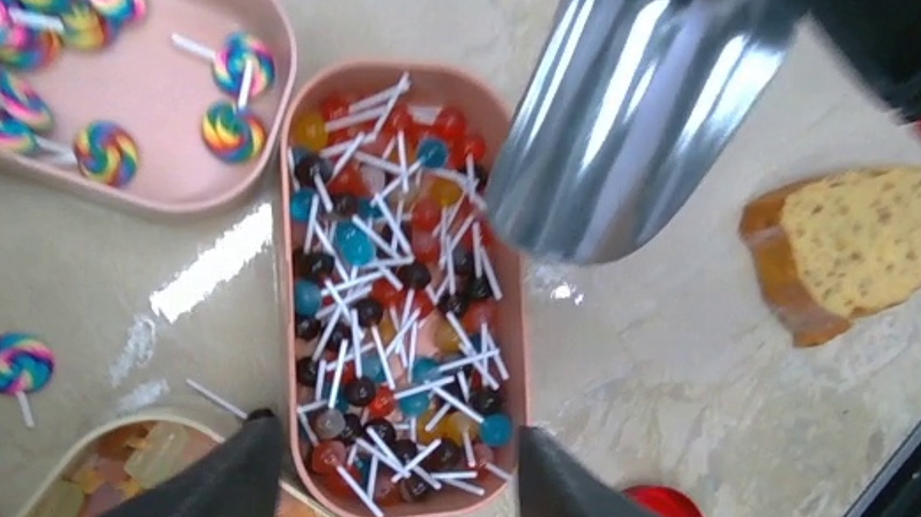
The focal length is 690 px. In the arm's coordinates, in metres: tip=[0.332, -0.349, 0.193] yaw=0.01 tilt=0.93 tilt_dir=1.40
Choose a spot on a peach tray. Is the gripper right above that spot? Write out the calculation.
Peach tray: pixel (436, 85)
Spot straight below the gripper: (327, 406)
Offset right in the picture ≈ 0.044 m
Offset up in the picture ≈ 0.138 m
Picture right, in the arm's axes = (cos(yaw), sin(yaw)) = (cos(0.01), sin(0.01)) = (1.000, 0.010)
Picture up, in the arm's axes = (-sin(yaw), cos(yaw)) = (-0.010, 1.000)
Move = offset right × picture right + offset up × picture up = 0.044 × (1.000, 0.010) + 0.138 × (-0.010, 1.000) = (0.043, 0.138) m
Target = tip + move = (0.332, -0.349) + (0.043, 0.138) = (0.375, -0.211) m
Length of the move = √(0.043² + 0.138²) = 0.145 m
Lined up (within 0.02 m)? 0.145 ≥ 0.02, so no
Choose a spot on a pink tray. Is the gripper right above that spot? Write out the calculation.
Pink tray: pixel (147, 85)
Spot straight below the gripper: (327, 406)
Offset right in the picture ≈ -0.076 m
Offset up in the picture ≈ 0.135 m
Picture right, in the arm's axes = (cos(yaw), sin(yaw)) = (cos(0.01), sin(0.01)) = (1.000, 0.010)
Picture up, in the arm's axes = (-sin(yaw), cos(yaw)) = (-0.010, 1.000)
Move = offset right × picture right + offset up × picture up = -0.076 × (1.000, 0.010) + 0.135 × (-0.010, 1.000) = (-0.077, 0.134) m
Target = tip + move = (0.332, -0.349) + (-0.077, 0.134) = (0.255, -0.215) m
Length of the move = √((-0.077)² + 0.134²) = 0.155 m
Lined up (within 0.02 m)? 0.155 ≥ 0.02, so no
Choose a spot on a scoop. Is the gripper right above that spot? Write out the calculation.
Scoop: pixel (676, 20)
Spot straight below the gripper: (327, 406)
Offset right in the picture ≈ 0.067 m
Offset up in the picture ≈ 0.099 m
Picture right, in the arm's axes = (cos(yaw), sin(yaw)) = (cos(0.01), sin(0.01)) = (1.000, 0.010)
Picture up, in the arm's axes = (-sin(yaw), cos(yaw)) = (-0.010, 1.000)
Move = offset right × picture right + offset up × picture up = 0.067 × (1.000, 0.010) + 0.099 × (-0.010, 1.000) = (0.066, 0.100) m
Target = tip + move = (0.332, -0.349) + (0.066, 0.100) = (0.398, -0.249) m
Length of the move = √(0.066² + 0.100²) = 0.120 m
Lined up (within 0.02 m)? 0.120 ≥ 0.02, so no
